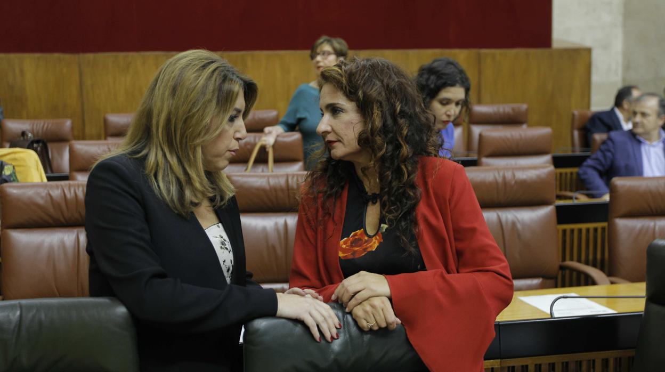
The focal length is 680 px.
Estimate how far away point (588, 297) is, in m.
1.801
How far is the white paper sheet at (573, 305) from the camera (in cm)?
206.2
